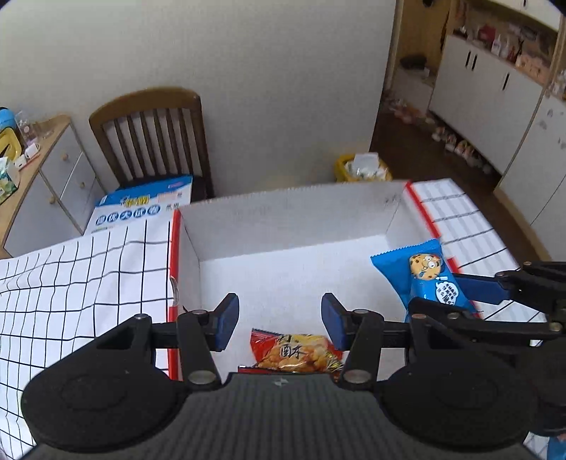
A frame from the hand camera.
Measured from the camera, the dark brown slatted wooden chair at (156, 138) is 86.3 cm away.
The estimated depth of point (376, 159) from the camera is 113.5 cm.
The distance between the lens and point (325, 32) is 73.0 cm.
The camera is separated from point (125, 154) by 86.7 cm.
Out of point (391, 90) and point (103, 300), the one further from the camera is point (391, 90).
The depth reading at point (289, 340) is 23.0 cm.
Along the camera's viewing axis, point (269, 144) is 107.0 cm out.
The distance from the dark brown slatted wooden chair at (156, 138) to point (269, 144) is 46.6 cm.
